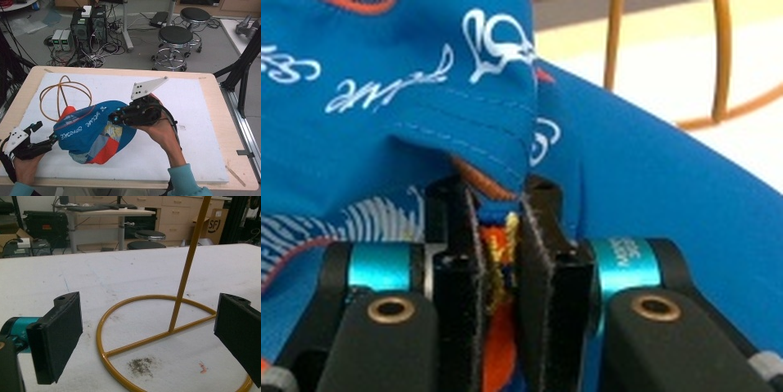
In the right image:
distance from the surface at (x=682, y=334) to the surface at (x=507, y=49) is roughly 8.3 centimetres
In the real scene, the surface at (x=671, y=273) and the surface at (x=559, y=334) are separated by 1.9 centimetres, point to point.
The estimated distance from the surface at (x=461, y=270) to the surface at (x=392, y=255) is 1.2 centimetres.
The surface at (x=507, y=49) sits 13.1 centimetres from the camera.
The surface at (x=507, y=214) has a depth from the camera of 10.7 centimetres.
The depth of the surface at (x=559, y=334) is 8.5 centimetres.
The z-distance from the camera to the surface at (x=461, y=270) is 8.0 centimetres.
